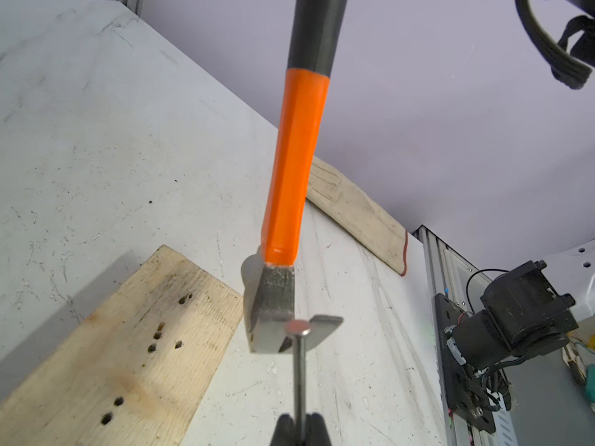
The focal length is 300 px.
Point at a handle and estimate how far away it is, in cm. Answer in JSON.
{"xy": [284, 190], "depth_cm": 12.2}
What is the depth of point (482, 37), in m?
0.496
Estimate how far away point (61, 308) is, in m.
0.209
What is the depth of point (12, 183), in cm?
24.2
